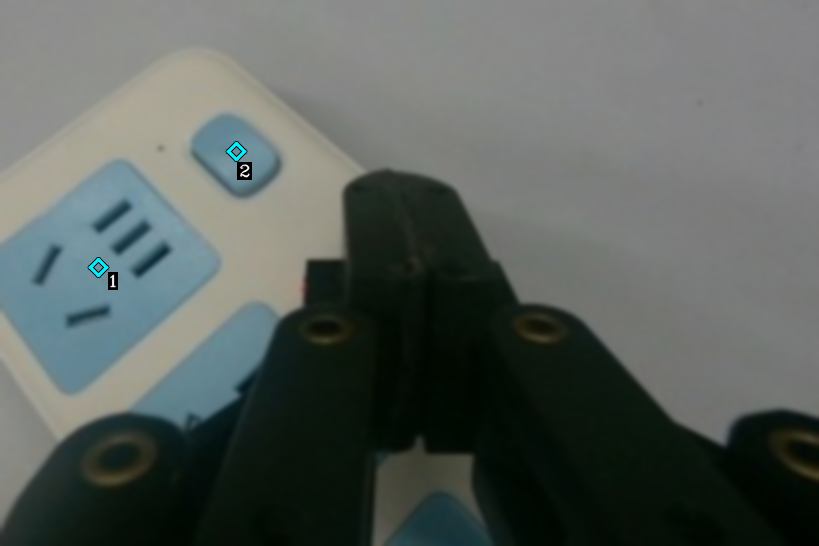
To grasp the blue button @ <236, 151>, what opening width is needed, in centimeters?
approx. 1.2 cm

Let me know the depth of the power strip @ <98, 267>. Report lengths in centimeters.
approx. 11.7 cm

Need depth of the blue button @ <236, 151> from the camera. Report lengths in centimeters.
approx. 12.6 cm

